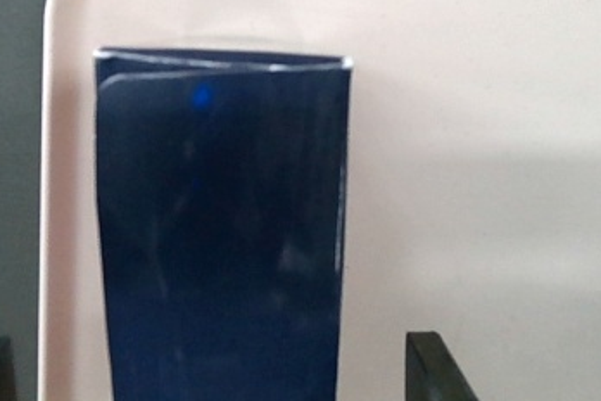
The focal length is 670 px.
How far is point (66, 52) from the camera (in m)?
0.22
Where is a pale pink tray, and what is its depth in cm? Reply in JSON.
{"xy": [560, 130], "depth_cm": 23.0}
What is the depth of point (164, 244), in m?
0.11
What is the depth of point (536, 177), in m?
0.23
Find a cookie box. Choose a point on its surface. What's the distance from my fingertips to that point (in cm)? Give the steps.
Where the fingertips would meet: pixel (203, 334), depth ≈ 16.3 cm
Cookie box: pixel (223, 249), depth ≈ 10.9 cm
Forward = object depth − fingertip depth = 10.9 − 16.3 = -5.4 cm
Right of the fingertips ≈ 0.7 cm
Down from the fingertips ≈ -3.1 cm
Total distance = √(forward² + right² + down²) = √((-5.4)² + 0.7² + (-3.1)²) = 6.3 cm
